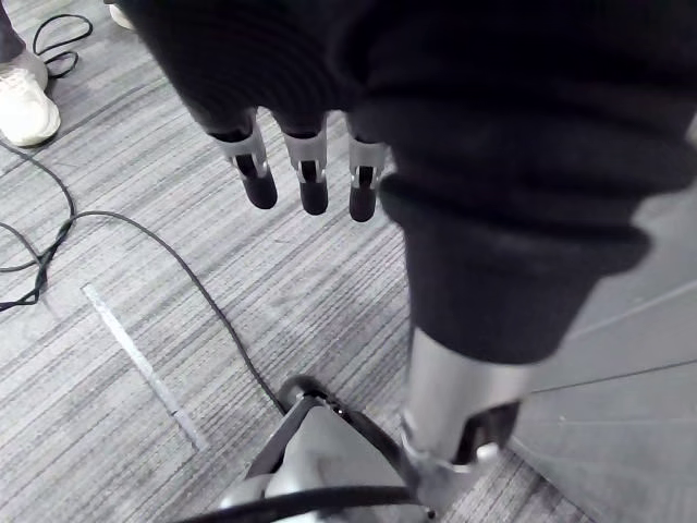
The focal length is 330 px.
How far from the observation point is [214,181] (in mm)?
573

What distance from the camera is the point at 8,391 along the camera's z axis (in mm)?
451

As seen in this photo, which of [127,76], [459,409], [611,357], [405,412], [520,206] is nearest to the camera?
[520,206]

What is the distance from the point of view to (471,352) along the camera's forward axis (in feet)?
0.23

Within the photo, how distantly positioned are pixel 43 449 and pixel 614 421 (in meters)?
0.62

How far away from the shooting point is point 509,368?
0.233 feet

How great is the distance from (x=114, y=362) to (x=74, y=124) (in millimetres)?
475

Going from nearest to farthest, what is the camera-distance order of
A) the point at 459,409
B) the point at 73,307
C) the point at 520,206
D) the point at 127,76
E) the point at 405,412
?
the point at 520,206, the point at 459,409, the point at 405,412, the point at 73,307, the point at 127,76

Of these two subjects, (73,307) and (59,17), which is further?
(59,17)

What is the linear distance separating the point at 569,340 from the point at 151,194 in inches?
24.66

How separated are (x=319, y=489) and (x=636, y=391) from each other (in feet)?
0.48

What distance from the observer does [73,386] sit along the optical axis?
0.45m

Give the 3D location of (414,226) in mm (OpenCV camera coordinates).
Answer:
(10, -8, 60)

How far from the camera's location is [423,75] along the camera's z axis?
0.04 metres

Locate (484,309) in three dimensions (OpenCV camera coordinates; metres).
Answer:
(0.024, 0.007, 0.063)

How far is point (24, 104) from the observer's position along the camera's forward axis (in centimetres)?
59.1

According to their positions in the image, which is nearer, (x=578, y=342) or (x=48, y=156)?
(x=578, y=342)

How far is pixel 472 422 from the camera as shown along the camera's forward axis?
102 mm

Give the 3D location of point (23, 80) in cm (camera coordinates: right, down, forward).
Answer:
(-62.1, -35.7, 59.7)

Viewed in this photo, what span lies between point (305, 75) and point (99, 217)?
64.3 cm

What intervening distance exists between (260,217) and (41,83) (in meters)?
0.56

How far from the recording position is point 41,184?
1.850 ft

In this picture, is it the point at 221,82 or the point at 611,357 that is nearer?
the point at 221,82
